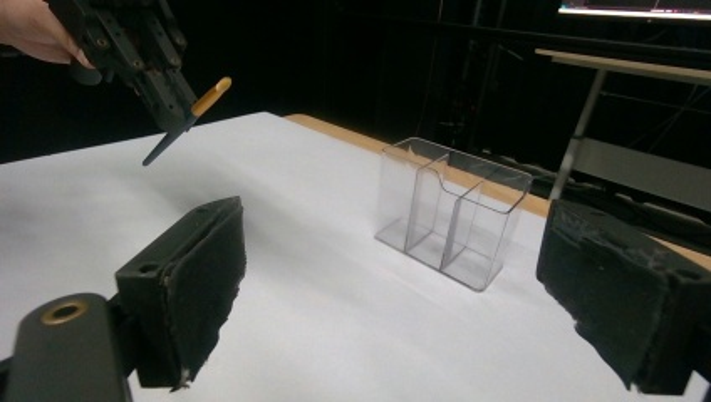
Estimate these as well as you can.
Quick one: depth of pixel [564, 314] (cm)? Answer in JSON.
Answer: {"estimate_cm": 31.9}
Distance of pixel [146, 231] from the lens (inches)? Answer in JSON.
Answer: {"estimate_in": 15.0}
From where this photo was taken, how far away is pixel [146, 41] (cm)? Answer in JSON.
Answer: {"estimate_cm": 26.7}
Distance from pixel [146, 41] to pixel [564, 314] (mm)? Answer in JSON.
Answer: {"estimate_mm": 405}
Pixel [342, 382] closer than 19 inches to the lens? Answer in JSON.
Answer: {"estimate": true}
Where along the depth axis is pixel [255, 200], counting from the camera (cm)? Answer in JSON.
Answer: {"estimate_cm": 45.2}
